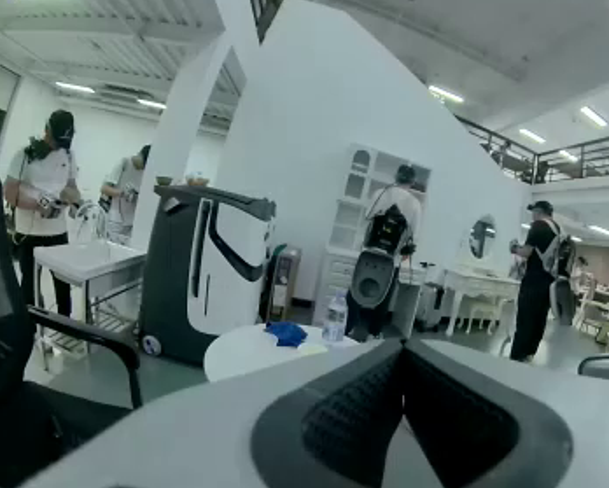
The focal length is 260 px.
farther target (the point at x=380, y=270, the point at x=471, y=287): The point at x=471, y=287.
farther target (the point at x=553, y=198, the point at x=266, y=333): The point at x=553, y=198.
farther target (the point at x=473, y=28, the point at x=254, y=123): The point at x=473, y=28.
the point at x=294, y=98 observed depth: 2.7 m.
